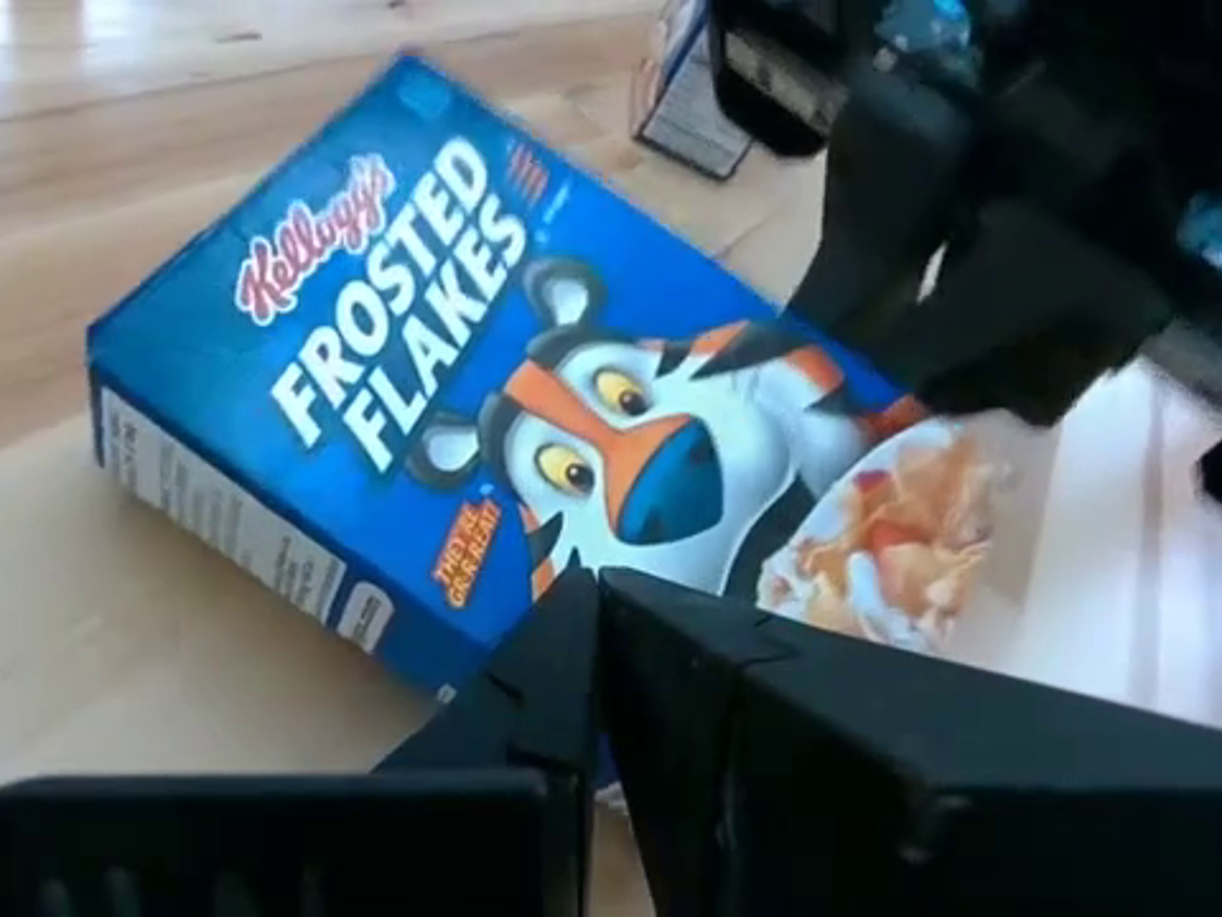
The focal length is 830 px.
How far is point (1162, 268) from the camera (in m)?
0.148
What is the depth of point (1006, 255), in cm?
15.3
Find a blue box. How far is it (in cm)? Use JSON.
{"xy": [451, 393], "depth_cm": 11.7}
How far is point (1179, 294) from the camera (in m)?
0.150
